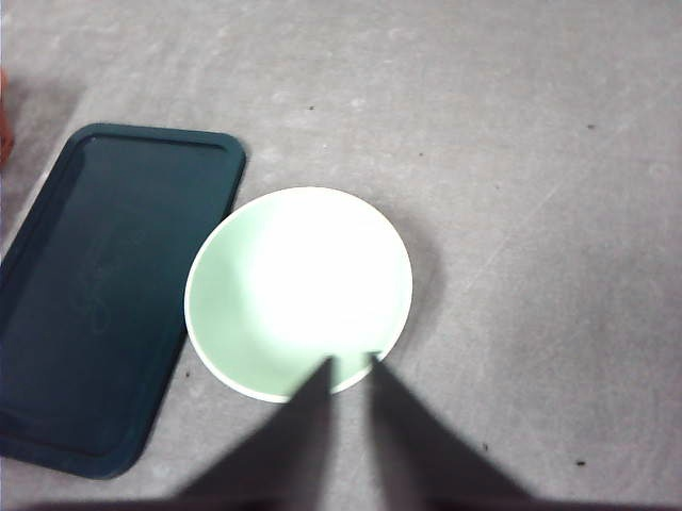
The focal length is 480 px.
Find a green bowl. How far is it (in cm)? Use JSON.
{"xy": [299, 281], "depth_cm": 34.8}
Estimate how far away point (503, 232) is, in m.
0.35
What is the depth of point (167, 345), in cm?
33.0
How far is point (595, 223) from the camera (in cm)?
34.1
